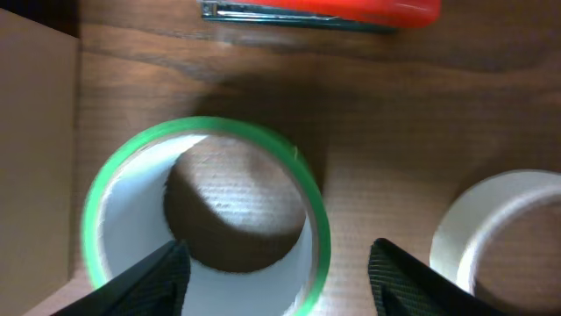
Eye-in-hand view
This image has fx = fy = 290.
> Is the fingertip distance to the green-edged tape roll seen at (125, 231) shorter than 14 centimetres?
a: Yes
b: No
a: Yes
